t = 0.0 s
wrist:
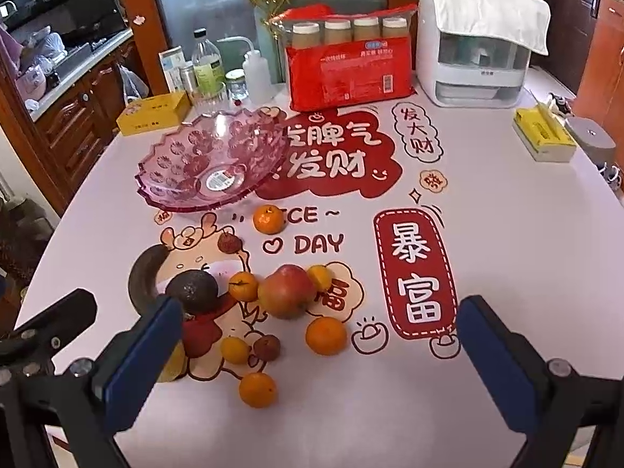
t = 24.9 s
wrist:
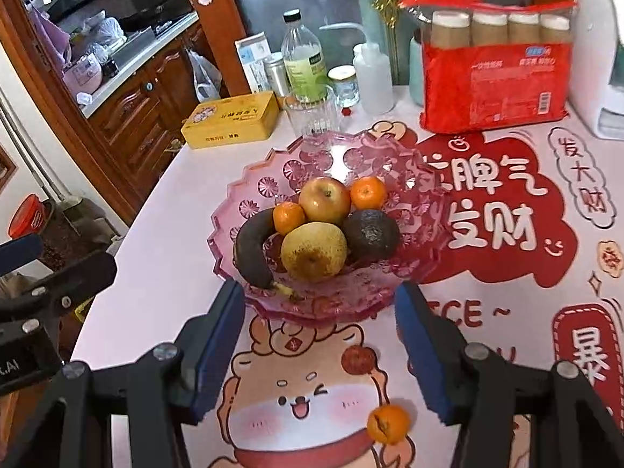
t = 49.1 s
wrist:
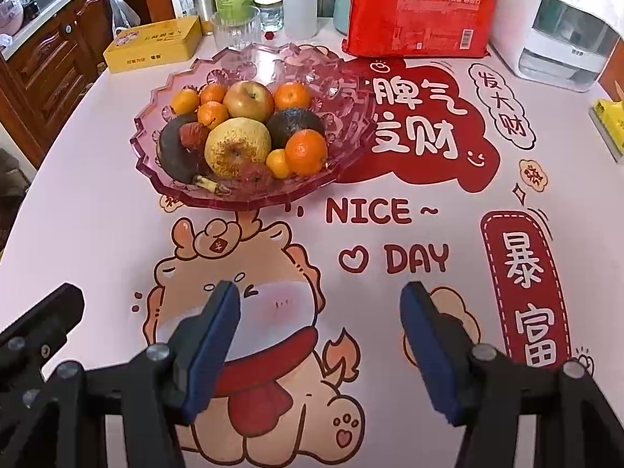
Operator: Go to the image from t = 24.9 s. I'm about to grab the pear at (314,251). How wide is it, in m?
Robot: Side to side, the width of the pear at (314,251) is about 0.073 m.
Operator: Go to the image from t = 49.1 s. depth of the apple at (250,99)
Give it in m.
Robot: From the lens, the apple at (250,99) is about 0.371 m away.
